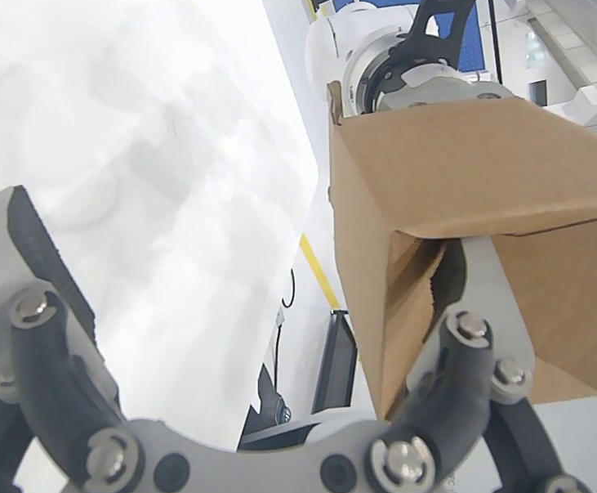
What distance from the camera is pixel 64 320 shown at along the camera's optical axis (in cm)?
7.5

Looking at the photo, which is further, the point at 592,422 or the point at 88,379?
the point at 592,422

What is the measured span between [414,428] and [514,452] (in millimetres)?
25

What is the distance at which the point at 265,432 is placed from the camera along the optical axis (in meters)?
0.85

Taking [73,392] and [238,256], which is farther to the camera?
[238,256]

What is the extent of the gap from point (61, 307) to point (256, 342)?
0.44 meters

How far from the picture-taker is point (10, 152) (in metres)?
0.22

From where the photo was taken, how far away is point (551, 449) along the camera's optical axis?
8.1 cm

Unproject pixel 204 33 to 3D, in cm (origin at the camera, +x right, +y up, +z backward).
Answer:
(-10.8, 24.7, -42.1)

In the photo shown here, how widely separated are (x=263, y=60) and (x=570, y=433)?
0.58 m

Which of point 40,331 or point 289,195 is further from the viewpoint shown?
point 289,195

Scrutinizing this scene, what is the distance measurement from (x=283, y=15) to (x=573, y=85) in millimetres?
5027

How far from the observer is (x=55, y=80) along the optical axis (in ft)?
0.80

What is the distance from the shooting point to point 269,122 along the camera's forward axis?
1.882ft

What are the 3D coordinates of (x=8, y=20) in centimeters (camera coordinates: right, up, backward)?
(-18.5, 14.3, -21.2)

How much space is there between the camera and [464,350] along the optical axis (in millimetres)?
87

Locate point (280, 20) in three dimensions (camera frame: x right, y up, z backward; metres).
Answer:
(-0.097, 1.326, -2.163)

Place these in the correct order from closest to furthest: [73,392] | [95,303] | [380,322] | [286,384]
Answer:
[73,392] → [380,322] → [95,303] → [286,384]

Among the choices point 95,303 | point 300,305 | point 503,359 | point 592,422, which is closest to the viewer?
point 503,359

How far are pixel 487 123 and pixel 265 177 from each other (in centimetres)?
42.5

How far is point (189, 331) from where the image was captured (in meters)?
0.38

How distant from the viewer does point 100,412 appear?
0.223 feet

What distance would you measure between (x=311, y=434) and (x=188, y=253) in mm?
392
